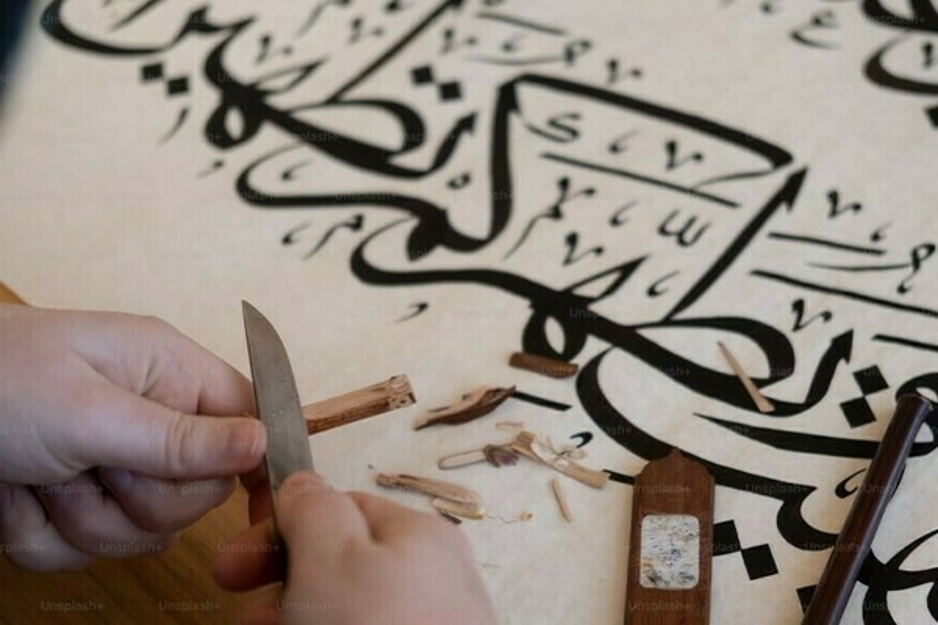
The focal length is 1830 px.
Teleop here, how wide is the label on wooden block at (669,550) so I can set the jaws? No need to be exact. 2cm
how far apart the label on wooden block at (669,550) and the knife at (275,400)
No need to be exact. 14cm
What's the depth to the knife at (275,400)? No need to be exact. 58cm
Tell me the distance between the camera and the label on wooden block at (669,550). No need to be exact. 61cm
